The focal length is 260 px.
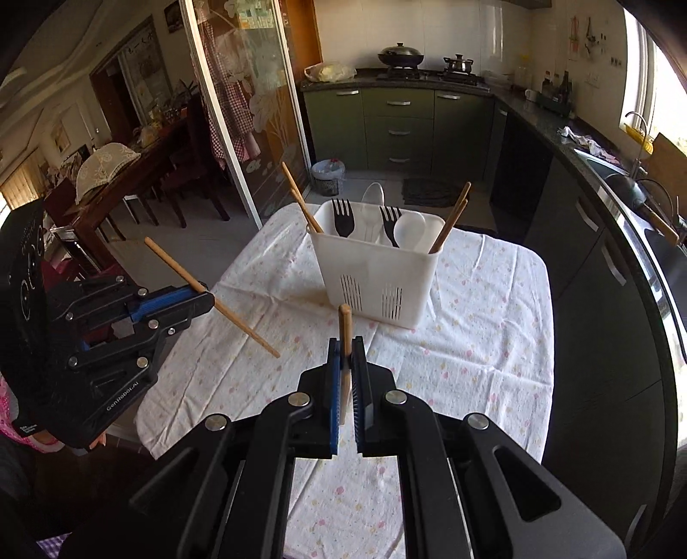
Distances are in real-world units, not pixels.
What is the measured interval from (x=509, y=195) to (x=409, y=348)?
4.128ft

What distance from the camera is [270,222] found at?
571 mm

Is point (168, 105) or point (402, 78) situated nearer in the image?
point (402, 78)

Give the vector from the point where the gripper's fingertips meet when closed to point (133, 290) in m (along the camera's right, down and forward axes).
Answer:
(-0.148, -0.032, 0.015)

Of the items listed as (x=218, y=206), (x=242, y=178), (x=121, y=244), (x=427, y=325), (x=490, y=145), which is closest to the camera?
(x=427, y=325)

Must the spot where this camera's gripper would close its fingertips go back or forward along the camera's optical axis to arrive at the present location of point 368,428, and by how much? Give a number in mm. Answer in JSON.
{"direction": "back", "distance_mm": 56}

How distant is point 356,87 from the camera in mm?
1371

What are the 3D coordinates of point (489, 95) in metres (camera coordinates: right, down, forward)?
(0.931, -1.182, 1.152)

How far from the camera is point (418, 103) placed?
1.361m

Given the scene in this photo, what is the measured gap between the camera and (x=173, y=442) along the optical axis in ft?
0.932

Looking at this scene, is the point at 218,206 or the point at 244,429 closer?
the point at 244,429

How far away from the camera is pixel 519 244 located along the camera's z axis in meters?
1.027

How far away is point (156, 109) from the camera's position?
1.561 m

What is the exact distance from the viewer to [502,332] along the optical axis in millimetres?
340

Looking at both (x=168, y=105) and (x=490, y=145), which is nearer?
(x=490, y=145)

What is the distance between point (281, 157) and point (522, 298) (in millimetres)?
1509

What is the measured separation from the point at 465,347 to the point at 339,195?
170.1 cm

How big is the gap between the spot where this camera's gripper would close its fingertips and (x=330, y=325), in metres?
0.259

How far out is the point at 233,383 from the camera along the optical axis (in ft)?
1.131

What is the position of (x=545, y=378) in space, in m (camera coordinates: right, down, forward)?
(0.293, 0.135, 0.279)

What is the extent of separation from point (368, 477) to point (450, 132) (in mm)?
1878

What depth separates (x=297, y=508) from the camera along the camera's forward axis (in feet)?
0.757

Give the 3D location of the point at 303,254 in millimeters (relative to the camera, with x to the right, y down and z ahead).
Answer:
(-71, -55, 490)

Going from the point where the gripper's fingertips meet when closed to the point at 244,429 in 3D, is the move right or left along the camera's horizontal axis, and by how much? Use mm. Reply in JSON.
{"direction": "left", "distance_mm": 32}

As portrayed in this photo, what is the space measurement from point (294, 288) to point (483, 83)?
6.974 feet

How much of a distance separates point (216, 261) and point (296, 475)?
1.592 metres

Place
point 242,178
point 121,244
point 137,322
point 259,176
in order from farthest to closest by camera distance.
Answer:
point 121,244 > point 259,176 > point 242,178 > point 137,322
